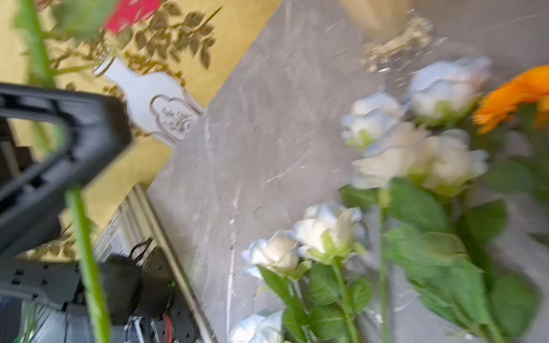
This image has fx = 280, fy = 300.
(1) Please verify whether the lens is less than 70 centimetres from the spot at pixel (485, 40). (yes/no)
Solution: Yes.
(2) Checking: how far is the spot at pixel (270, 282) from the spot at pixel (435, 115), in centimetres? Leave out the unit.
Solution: 24.2
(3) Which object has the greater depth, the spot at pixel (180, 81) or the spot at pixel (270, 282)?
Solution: spot at pixel (180, 81)
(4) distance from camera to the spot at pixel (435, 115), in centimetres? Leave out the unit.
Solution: 32.2
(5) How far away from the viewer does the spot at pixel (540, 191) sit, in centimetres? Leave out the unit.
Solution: 27.7
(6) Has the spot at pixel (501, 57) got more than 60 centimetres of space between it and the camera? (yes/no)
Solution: No.
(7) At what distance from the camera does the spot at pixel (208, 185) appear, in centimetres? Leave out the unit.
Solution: 52.7
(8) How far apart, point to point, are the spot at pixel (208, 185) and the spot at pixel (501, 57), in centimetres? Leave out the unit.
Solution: 44.3
